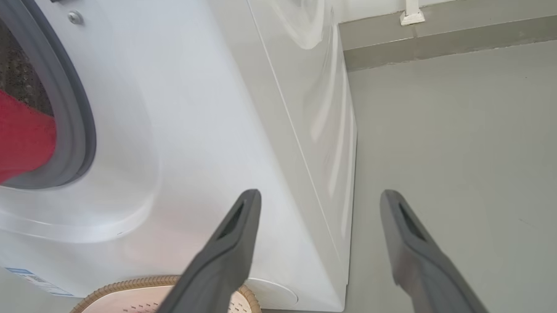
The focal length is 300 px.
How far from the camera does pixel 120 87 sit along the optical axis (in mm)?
242

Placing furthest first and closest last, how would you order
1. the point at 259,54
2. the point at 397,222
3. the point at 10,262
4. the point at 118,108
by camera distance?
the point at 10,262
the point at 118,108
the point at 259,54
the point at 397,222

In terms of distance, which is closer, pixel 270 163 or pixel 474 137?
pixel 270 163

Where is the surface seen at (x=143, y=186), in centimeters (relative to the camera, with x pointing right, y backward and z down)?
(-13.7, -32.6, 3.1)

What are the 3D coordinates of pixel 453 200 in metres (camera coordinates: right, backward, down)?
(0.318, -0.517, 0.081)

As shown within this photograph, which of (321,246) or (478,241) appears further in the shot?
(478,241)

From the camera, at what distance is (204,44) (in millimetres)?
180

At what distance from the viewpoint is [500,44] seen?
79.1 cm

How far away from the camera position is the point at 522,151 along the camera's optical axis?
535 mm

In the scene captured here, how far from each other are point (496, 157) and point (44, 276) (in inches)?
34.55

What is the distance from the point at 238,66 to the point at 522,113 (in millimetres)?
691

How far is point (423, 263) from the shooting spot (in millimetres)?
68

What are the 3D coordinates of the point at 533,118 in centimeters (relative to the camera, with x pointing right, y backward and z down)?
(54.4, -57.9, -8.0)

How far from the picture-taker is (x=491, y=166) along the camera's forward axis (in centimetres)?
53.6

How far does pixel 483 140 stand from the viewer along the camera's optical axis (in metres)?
0.59

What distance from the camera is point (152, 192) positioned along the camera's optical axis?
312 millimetres

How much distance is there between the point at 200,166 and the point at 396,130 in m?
0.56

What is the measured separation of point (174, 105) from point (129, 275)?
0.36 metres

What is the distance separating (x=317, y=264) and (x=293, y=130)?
0.531 ft

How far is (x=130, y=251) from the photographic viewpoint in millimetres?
409

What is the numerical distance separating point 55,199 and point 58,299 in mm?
423

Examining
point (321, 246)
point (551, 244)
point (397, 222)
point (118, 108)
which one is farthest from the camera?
point (551, 244)

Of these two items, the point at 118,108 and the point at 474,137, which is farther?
the point at 474,137
